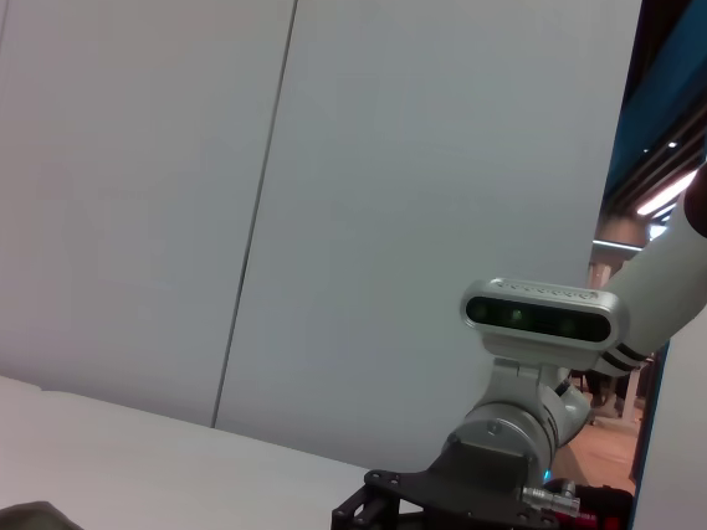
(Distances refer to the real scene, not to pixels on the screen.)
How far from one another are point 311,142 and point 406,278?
195 millimetres

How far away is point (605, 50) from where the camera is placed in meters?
0.835

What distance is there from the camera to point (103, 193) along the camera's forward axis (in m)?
0.916

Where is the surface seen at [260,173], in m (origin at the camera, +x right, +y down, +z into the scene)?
(-0.110, -0.109, 0.889)

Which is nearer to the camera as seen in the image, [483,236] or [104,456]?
[104,456]

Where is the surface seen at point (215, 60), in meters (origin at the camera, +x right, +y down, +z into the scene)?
(-0.165, -0.245, 0.902)

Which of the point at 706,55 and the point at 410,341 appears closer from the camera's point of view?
the point at 410,341

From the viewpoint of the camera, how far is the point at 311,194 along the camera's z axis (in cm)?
87.9

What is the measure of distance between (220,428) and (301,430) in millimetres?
96

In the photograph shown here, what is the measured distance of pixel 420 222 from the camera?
0.858 metres

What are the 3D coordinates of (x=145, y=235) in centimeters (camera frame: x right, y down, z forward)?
(-25.0, -3.6, 90.6)

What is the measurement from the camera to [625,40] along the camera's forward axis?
832 millimetres

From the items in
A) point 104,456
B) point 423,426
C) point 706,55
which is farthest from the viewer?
point 706,55

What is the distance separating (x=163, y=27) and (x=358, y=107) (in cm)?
26.1

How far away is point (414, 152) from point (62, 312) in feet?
1.528

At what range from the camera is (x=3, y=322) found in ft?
3.042

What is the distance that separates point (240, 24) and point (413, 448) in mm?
533

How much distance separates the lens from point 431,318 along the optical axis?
849 mm

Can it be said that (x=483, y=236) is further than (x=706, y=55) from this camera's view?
No

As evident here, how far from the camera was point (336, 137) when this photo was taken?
877mm

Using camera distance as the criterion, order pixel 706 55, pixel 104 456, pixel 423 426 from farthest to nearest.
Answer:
pixel 706 55, pixel 423 426, pixel 104 456

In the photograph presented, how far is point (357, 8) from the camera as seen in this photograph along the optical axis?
34.59 inches

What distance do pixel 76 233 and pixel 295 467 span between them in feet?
1.313
